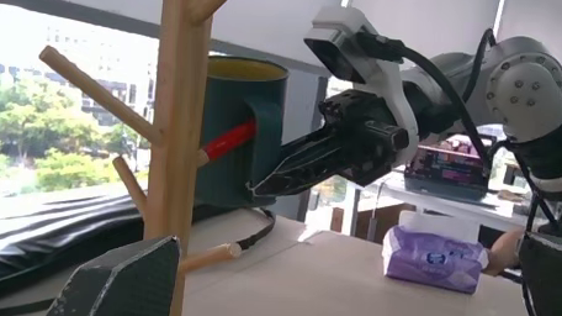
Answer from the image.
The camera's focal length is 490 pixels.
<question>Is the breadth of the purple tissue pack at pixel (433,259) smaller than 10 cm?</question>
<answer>Yep.</answer>
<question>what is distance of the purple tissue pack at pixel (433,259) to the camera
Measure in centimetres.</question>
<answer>63.7 cm.</answer>
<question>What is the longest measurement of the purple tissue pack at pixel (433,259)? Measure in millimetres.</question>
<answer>131 mm.</answer>
